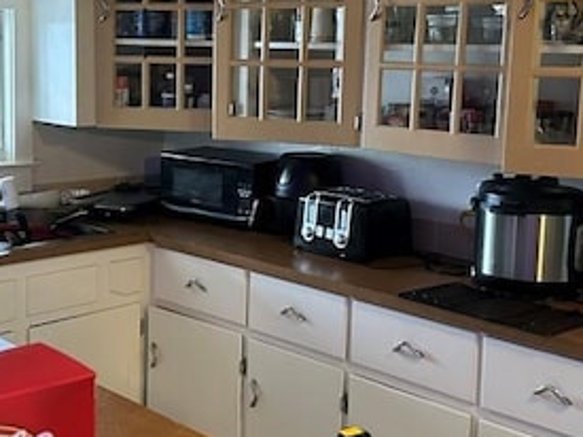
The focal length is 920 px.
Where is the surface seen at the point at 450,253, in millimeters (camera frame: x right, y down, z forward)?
(507, 111, 3067)

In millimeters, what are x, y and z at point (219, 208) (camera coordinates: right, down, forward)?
(-262, -35, 3295)

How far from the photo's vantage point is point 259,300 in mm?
2866

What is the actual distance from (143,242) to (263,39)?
0.81 m

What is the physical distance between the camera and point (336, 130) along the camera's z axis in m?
2.96

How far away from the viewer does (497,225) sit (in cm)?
254

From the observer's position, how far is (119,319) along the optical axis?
10.2 ft

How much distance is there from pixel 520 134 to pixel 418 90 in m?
0.40

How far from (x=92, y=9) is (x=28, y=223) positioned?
813 millimetres

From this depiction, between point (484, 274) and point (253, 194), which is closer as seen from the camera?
point (484, 274)

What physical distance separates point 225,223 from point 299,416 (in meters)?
0.81

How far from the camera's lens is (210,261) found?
2992 millimetres

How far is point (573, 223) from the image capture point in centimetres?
251

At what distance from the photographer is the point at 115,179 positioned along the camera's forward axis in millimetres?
3751

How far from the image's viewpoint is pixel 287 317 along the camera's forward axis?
9.19 feet

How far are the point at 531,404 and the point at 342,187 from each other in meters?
1.16

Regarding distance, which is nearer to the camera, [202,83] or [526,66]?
[526,66]

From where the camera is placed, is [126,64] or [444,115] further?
[126,64]

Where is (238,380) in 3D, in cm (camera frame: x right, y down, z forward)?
(-17, 52, 296)

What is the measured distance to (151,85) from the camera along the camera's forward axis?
333 cm

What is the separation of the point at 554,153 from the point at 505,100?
20 cm
